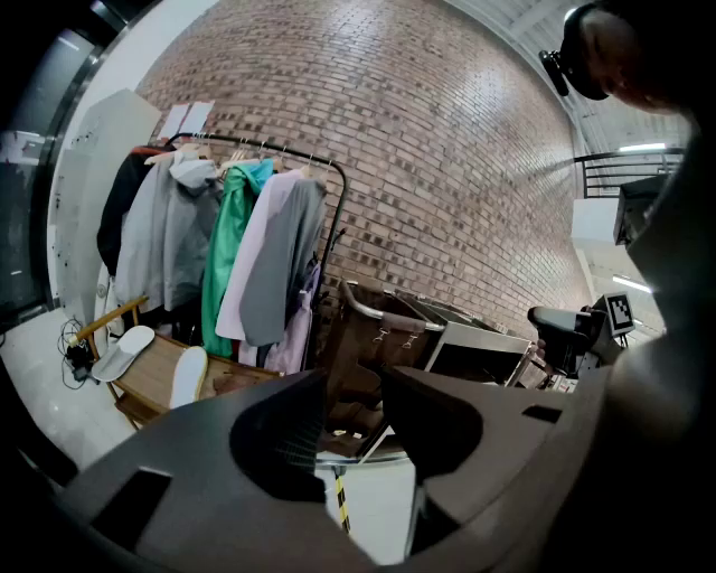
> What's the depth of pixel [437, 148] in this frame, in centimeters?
Approx. 84.4 cm.
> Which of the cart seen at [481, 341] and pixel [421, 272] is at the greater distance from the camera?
Pixel [421, 272].
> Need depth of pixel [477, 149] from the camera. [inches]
Approx. 34.4 in.
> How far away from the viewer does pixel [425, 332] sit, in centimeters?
Approx. 51.2 cm.
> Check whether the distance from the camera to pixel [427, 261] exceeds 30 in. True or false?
True.
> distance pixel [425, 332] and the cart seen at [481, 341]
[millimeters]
Approx. 283 mm.
